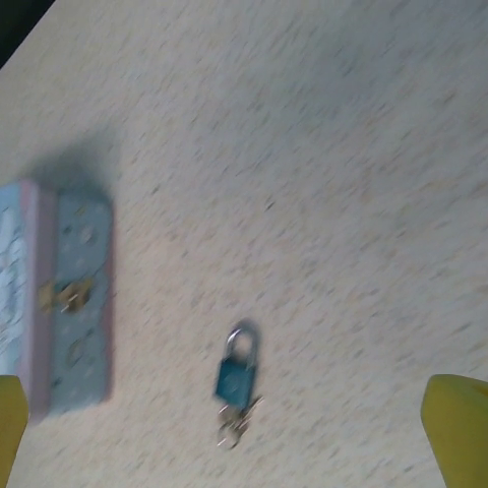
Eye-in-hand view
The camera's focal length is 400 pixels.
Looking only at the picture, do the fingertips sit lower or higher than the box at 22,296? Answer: Lower.
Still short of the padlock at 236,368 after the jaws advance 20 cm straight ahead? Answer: Nope.
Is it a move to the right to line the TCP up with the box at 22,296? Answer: Nope.
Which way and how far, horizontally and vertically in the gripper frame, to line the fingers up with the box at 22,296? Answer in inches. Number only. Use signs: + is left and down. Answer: (5.3, 3.0)
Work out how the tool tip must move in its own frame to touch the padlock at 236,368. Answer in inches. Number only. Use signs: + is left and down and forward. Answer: (-0.4, 4.2, 4.8)
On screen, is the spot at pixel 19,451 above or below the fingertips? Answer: Below.
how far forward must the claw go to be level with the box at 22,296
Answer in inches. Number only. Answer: 6.2
